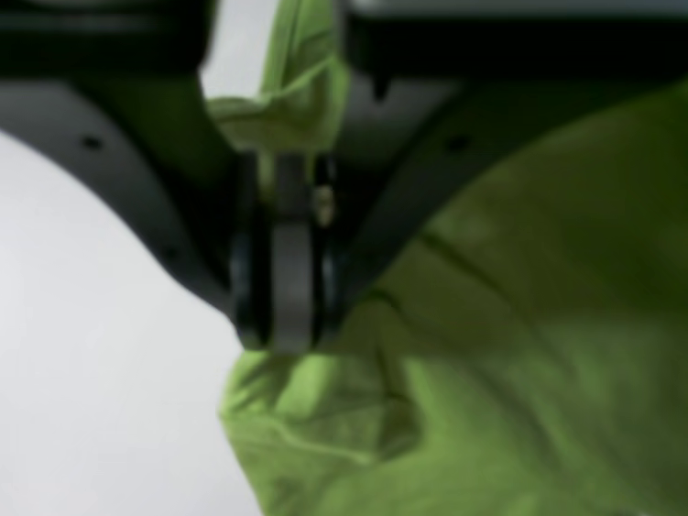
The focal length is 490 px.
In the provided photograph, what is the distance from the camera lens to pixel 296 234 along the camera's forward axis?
9.5cm

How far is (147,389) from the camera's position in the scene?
6.88 inches

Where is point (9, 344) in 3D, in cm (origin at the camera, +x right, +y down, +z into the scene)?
(-12.1, 3.1, 16.3)

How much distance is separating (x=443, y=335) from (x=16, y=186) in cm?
17.0

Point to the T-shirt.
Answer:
(604, 322)

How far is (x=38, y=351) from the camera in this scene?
0.17 metres

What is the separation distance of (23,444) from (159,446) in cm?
4.8

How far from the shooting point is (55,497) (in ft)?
0.53

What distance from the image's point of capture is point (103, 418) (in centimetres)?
16.9

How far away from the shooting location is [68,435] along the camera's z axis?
16.4 cm

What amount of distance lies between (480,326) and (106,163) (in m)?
0.16

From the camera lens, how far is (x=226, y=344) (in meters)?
0.19

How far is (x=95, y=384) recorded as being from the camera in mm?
170

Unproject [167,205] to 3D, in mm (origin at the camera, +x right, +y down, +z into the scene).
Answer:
(-25, -8, 67)
